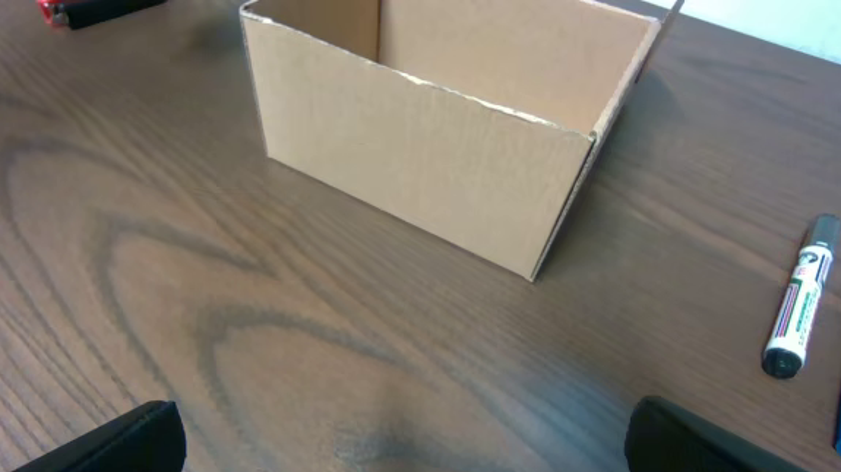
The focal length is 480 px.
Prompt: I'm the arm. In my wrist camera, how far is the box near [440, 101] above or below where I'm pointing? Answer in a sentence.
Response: It's 4.8 centimetres up.

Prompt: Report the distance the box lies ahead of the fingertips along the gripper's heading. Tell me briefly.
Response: Looks like 15.4 centimetres.

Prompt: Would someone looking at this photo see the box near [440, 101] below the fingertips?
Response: No.

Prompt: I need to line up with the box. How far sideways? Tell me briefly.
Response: Roughly 1.8 centimetres right for the box.

